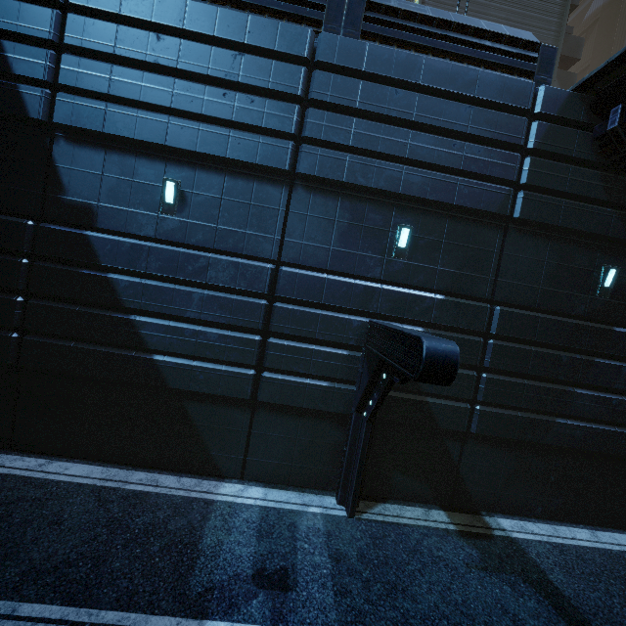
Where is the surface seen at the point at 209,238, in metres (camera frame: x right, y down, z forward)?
(-2.68, -1.95, 8.14)

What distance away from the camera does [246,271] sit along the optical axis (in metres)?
8.04

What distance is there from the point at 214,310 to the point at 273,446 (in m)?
4.02

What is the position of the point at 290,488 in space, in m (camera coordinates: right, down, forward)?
(-0.63, 4.82, 8.60)

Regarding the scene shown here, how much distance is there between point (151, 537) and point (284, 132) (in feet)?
31.3

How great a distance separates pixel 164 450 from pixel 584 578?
34.6ft

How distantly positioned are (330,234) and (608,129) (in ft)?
24.2

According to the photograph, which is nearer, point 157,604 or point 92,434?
point 157,604

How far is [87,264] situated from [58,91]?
434 cm

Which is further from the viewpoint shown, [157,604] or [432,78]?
[432,78]

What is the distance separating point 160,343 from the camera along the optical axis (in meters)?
8.00

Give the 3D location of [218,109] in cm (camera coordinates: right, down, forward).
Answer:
(-235, -507, 778)

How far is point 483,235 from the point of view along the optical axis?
861 cm

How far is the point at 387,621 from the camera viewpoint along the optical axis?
17.6ft

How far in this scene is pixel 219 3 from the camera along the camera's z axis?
8.16 meters

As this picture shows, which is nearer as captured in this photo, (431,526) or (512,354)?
(431,526)

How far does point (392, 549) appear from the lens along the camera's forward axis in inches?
278

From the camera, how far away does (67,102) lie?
7.55 meters

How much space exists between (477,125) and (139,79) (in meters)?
8.62

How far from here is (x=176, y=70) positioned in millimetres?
7715

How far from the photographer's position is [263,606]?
5.25 metres
